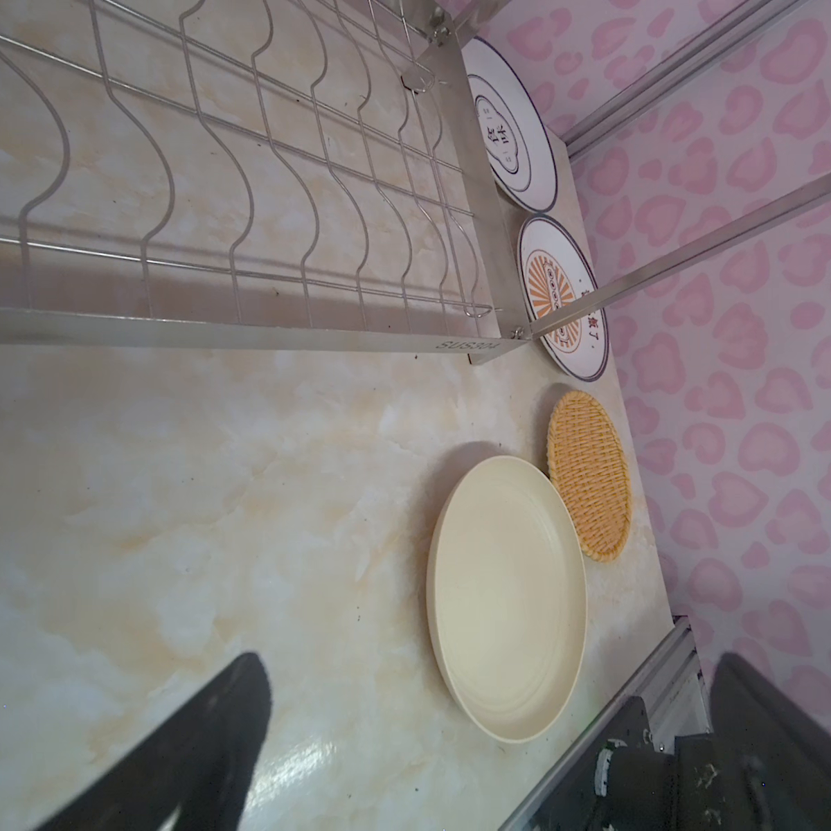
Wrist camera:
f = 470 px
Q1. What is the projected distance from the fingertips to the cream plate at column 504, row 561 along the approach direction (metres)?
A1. 0.246 m

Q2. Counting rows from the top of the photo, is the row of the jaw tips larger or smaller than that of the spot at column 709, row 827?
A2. smaller

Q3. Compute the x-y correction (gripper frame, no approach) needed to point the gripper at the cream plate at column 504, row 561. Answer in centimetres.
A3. right 2.1 cm / down 19.9 cm

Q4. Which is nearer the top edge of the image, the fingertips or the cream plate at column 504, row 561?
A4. the cream plate at column 504, row 561

